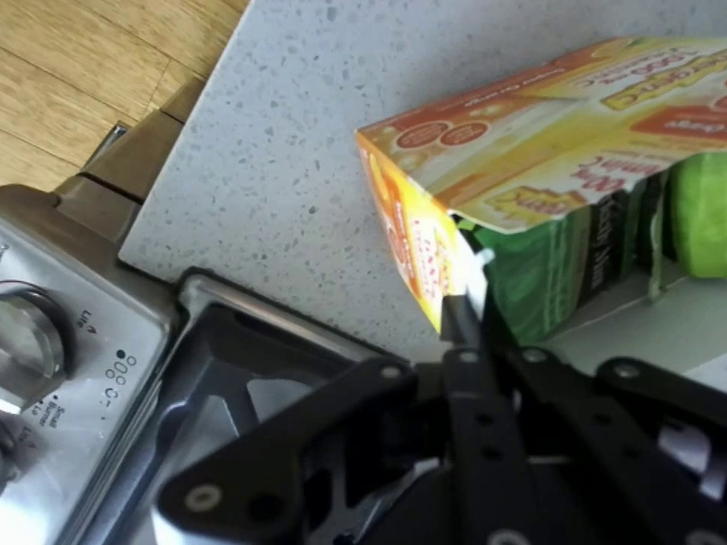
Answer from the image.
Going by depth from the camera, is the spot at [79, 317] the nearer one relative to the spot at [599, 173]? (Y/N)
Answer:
N
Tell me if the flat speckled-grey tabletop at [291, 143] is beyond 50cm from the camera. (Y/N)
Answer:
N
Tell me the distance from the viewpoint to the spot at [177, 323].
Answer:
about 26.2cm
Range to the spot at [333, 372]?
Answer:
about 28.4cm
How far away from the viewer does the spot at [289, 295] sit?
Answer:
about 29.6cm
